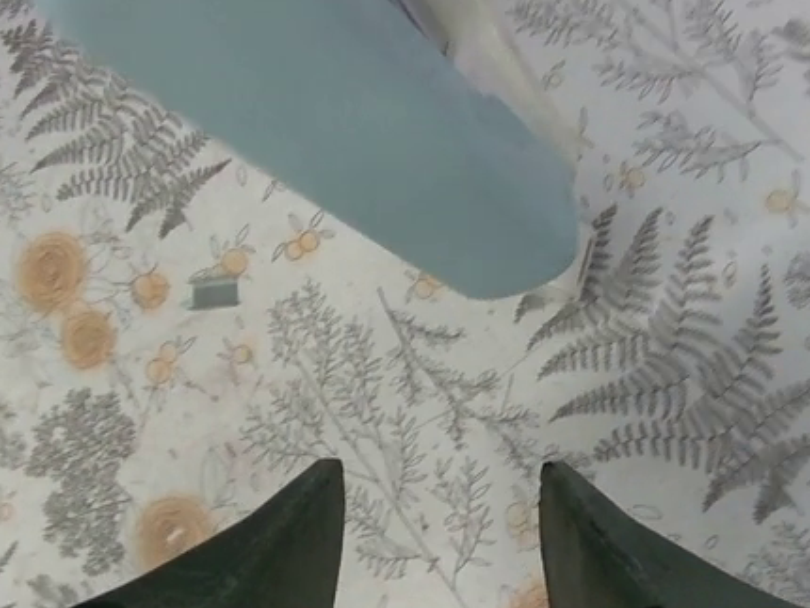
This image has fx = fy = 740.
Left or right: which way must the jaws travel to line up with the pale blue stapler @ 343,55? left
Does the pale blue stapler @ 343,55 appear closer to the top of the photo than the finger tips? yes
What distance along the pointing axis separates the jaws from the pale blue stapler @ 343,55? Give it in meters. 0.012
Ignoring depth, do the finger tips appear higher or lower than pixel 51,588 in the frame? higher
